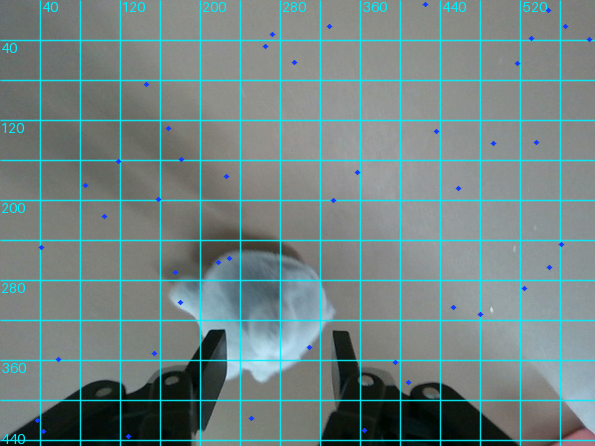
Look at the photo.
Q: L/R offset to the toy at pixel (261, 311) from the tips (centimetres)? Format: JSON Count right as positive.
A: {"right_cm": -1.3}
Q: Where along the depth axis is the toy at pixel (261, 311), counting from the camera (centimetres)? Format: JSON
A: {"value_cm": 21.2}
